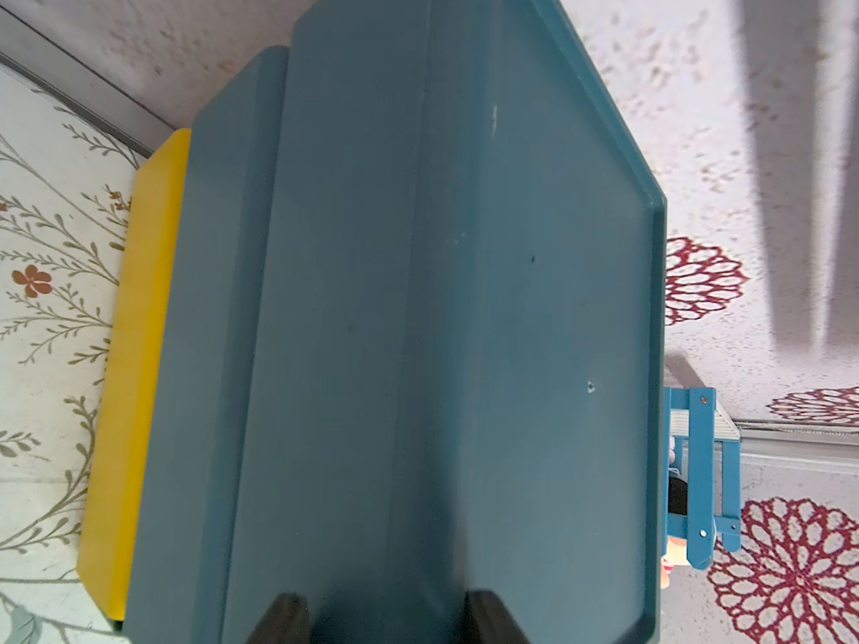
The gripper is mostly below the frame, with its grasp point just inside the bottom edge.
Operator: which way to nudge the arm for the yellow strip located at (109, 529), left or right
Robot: Left
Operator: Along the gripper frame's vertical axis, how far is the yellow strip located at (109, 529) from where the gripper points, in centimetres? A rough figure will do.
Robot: Down: 5 cm
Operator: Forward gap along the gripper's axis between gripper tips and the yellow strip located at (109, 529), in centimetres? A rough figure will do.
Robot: 7 cm
